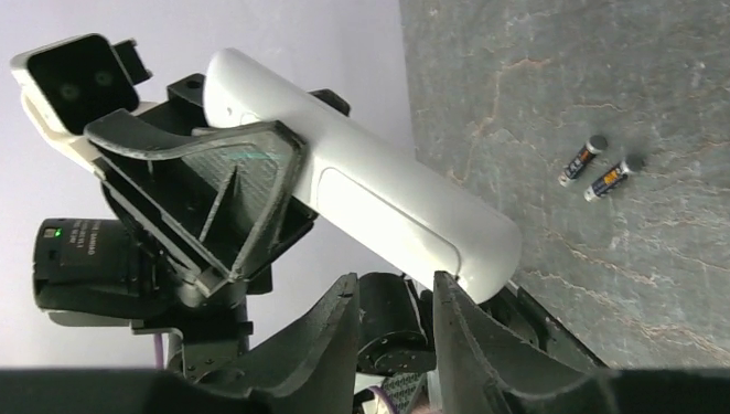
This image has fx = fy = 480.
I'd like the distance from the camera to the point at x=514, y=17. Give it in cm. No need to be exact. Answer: 33 cm
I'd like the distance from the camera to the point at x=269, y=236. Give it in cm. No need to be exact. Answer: 21 cm
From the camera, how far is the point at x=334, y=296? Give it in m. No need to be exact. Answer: 0.12 m
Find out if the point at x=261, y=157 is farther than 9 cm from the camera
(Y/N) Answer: Y
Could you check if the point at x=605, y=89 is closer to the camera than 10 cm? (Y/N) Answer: N
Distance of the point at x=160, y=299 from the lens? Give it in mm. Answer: 312 mm
